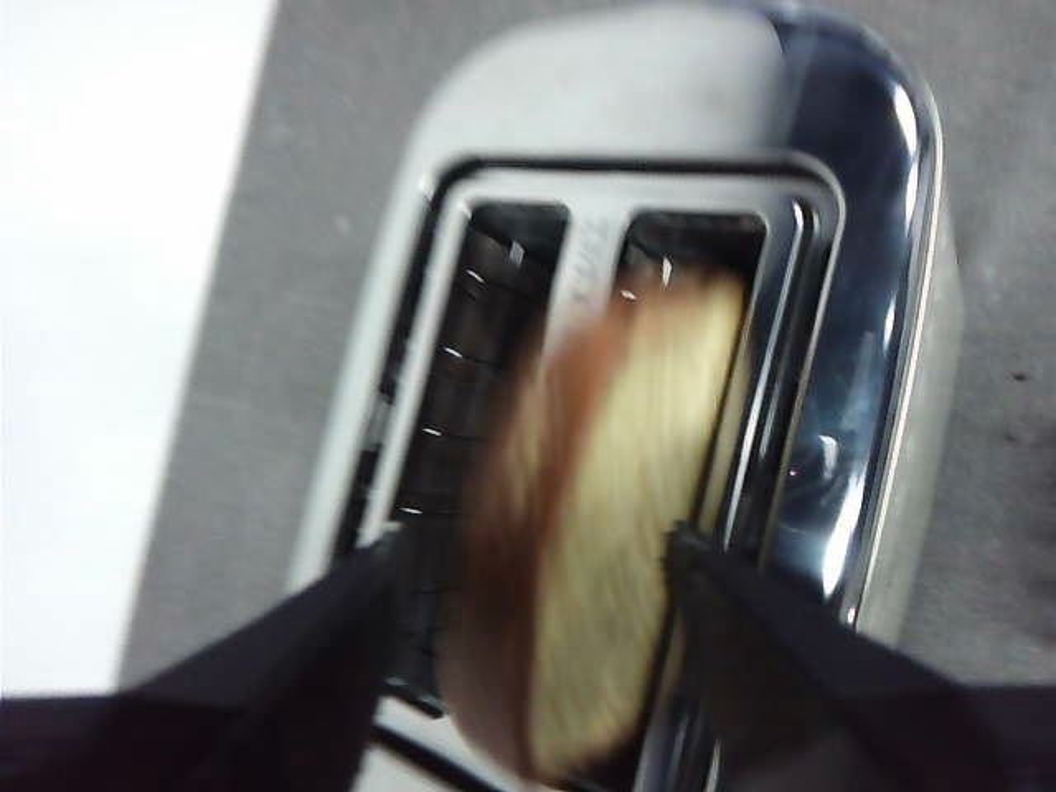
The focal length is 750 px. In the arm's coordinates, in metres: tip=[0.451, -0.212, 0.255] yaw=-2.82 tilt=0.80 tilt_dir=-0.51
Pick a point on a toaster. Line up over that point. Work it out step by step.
Toaster: at (599, 147)
Spot straight below the gripper: (653, 548)
Error right in the picture ~ -0.017 m
Error up in the picture ~ 0.109 m
Picture right, in the arm's axes = (cos(yaw), sin(yaw)) = (cos(-2.82), sin(-2.82)) = (-0.949, -0.316)
Picture up, in the arm's axes = (-sin(yaw), cos(yaw)) = (0.316, -0.949)
Move = error right * picture right + error up * picture up = -0.017 * (-0.949, -0.316) + 0.109 * (0.316, -0.949) = (0.051, -0.098) m
Target = tip + move = (0.451, -0.212) + (0.051, -0.098) = (0.502, -0.310) m
Length of the move = sqrt(0.051**2 + (-0.098)**2) = 0.110 m
Already lined up (within 0.02 m)? 0.110 >= 0.02, so no
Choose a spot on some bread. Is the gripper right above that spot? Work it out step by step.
Bread: at (588, 471)
Spot straight below the gripper: (653, 548)
Error right in the picture ~ -0.013 m
Error up in the picture ~ 0.017 m
Picture right, in the arm's axes = (cos(yaw), sin(yaw)) = (cos(-2.82), sin(-2.82)) = (-0.949, -0.316)
Picture up, in the arm's axes = (-sin(yaw), cos(yaw)) = (0.316, -0.949)
Move = error right * picture right + error up * picture up = -0.013 * (-0.949, -0.316) + 0.017 * (0.316, -0.949) = (0.018, -0.012) m
Target = tip + move = (0.451, -0.212) + (0.018, -0.012) = (0.469, -0.224) m
Length of the move = sqrt(0.018**2 + (-0.012)**2) = 0.022 m
Lined up (within 0.02 m)? 0.022 >= 0.02, so no
